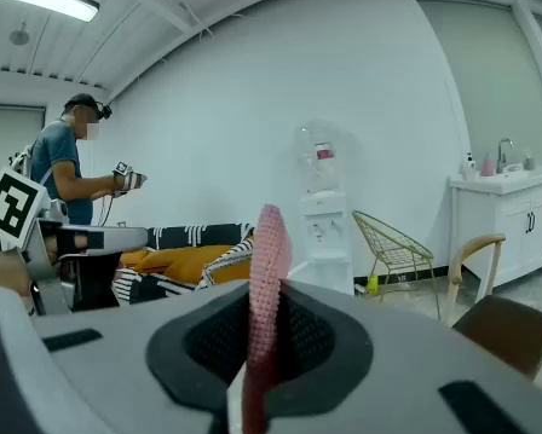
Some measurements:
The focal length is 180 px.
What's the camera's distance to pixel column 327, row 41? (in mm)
1021mm
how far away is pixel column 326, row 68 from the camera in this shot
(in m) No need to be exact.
1.10m
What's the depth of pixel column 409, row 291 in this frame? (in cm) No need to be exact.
118cm
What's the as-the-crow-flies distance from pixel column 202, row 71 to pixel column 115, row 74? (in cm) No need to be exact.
151cm
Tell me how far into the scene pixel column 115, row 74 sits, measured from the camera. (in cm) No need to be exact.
156cm
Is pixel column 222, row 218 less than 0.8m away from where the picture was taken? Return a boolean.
false
